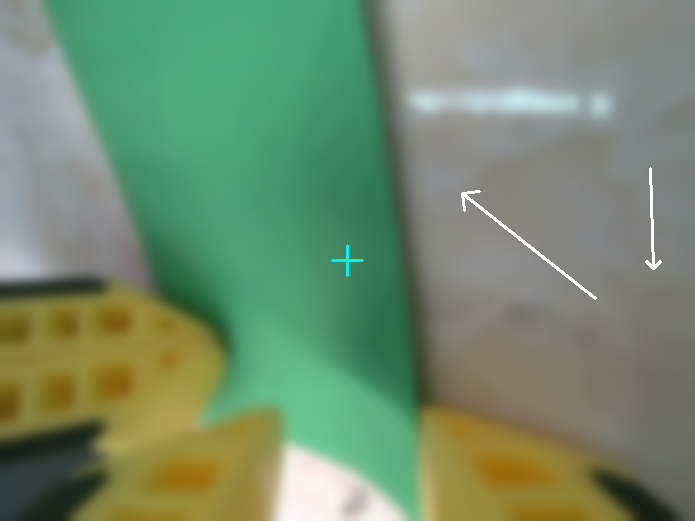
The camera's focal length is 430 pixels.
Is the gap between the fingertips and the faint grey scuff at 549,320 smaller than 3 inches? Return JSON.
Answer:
{"answer": true}
